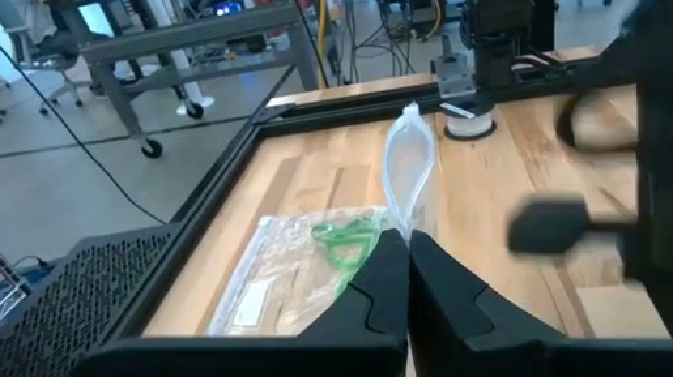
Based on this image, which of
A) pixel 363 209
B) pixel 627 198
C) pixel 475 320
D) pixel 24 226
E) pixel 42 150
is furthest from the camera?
pixel 42 150

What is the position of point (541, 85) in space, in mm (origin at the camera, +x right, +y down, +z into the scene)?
(285, -144, 565)

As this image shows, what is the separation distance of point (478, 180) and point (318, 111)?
1.063 ft

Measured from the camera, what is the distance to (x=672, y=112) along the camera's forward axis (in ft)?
0.601

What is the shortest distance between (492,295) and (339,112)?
0.609 m

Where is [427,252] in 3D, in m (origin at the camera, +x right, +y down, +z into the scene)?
(0.019, 0.013, 0.088)

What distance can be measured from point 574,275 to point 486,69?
347 mm

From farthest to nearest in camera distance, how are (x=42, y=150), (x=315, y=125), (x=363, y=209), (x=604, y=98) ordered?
(x=42, y=150)
(x=315, y=125)
(x=604, y=98)
(x=363, y=209)

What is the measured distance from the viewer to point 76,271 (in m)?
0.768

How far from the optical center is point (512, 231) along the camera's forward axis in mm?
241

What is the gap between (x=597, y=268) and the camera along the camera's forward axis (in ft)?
1.030

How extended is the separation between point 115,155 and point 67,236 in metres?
0.887

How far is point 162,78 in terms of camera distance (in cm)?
304.2

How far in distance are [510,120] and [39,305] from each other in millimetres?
796

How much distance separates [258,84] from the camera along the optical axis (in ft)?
11.681

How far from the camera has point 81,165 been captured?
2.935 meters

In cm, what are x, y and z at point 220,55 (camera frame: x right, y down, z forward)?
(-101.4, -117.2, 377.3)

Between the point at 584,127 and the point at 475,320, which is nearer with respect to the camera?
the point at 475,320

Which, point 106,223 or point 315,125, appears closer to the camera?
point 315,125

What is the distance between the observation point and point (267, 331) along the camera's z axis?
351 millimetres

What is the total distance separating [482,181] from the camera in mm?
444

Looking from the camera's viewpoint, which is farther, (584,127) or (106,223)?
(106,223)

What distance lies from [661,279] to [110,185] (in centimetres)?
275.9
